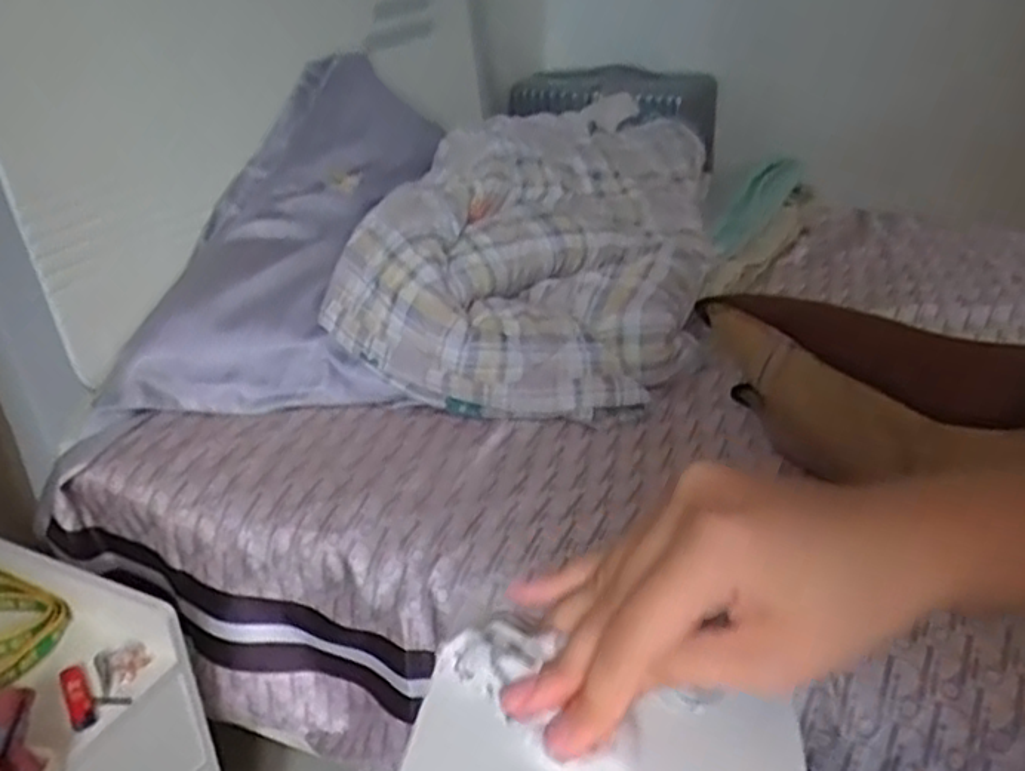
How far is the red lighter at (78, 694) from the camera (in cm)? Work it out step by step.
Opposite edges: (70, 665), (87, 728)
Real size ≈ 6.0 cm
Size in the image = √((87 − 70)² + (728 − 665)²) = 65 px
Focal length ≈ 870 px
Distance from the camera = focal length × real size ÷ size in the image = 870 × 6.0 ÷ 65 = 80.3 cm
